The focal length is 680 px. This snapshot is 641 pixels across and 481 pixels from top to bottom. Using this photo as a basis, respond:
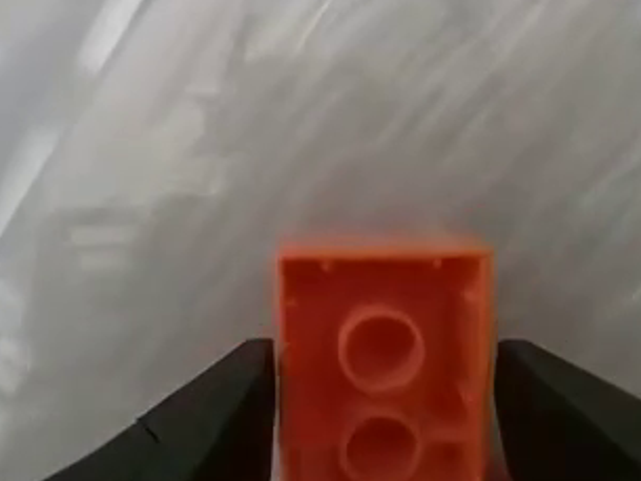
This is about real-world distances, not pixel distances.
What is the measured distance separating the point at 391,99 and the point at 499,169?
2.3cm

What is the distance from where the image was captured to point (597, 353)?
13.2 centimetres

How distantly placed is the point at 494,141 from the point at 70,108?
0.248ft

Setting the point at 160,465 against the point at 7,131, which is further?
the point at 7,131

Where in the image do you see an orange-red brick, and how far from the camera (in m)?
[383, 356], 0.100 m

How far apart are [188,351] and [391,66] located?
0.210 ft

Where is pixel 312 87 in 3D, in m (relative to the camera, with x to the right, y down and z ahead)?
(-0.002, -0.027, 0.121)

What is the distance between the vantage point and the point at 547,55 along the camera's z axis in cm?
12.2

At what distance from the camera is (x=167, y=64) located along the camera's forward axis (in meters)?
0.118

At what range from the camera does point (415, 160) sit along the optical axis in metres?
0.124

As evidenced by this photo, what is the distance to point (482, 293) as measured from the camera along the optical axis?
0.099m

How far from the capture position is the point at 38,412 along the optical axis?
0.417 ft

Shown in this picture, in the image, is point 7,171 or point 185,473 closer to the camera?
point 185,473

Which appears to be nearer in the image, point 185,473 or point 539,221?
point 185,473

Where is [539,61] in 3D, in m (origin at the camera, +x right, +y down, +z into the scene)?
(0.039, -0.032, 0.122)

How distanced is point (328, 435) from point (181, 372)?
0.125 feet

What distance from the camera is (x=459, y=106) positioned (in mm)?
123

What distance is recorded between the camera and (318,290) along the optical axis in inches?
3.90
